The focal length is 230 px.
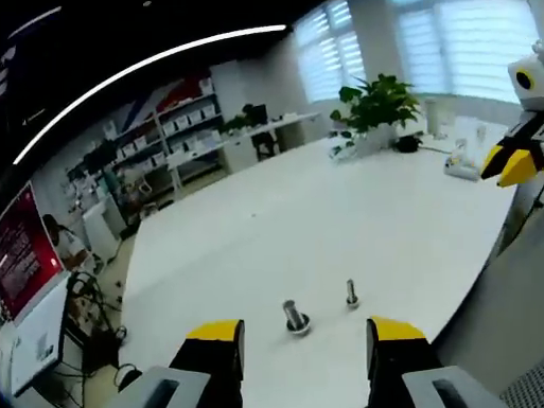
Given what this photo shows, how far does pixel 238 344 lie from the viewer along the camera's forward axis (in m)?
0.081

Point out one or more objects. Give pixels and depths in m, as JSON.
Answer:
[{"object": "potted plant", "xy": [378, 106], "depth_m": 0.870}, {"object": "tabletop", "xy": [393, 228], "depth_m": 0.453}, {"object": "smaller bolt", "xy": [351, 295], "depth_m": 0.319}, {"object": "threaded stud", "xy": [294, 317], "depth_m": 0.291}]

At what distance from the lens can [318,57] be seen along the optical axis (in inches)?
148.76

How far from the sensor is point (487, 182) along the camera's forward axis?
0.466m

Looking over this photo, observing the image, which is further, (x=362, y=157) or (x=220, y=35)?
(x=220, y=35)

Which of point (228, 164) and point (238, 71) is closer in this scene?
point (228, 164)

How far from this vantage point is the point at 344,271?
395 millimetres

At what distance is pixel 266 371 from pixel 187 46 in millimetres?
5880

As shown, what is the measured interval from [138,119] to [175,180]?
3.093 meters

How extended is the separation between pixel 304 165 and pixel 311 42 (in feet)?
13.882

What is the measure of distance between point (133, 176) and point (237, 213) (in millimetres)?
4691

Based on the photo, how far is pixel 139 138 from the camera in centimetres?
502.1

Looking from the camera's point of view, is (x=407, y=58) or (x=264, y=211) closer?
(x=264, y=211)

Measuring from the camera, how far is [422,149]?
0.839 m

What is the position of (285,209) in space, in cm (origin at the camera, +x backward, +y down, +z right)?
(-70.0, 1.6, 4.3)

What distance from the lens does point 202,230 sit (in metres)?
0.754

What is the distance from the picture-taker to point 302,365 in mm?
256

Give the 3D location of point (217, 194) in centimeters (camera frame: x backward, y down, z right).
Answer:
(-105.0, -4.7, -25.8)
